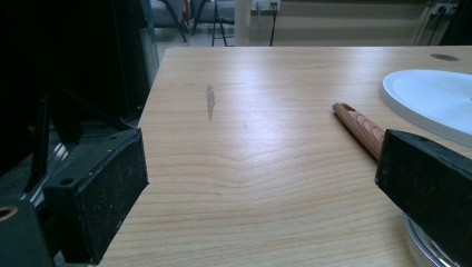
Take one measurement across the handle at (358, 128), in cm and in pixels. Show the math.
Physical span ≈ 1.9 cm
Opposite edges: (353, 134), (368, 119)
Span in the image = √((368 − 353)² + (134 − 119)²) = 21 px
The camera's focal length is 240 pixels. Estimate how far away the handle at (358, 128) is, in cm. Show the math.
Distance from the camera = focal length × physical span ÷ span in the image = 240 × 1.9 ÷ 21 = 21.7 cm
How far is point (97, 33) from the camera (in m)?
1.14
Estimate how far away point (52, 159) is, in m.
1.13
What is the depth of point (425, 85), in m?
0.32
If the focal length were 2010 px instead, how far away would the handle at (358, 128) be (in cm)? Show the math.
Distance from the camera = focal length × physical span ÷ span in the image = 2010 × 1.9 ÷ 21 = 181.9 cm
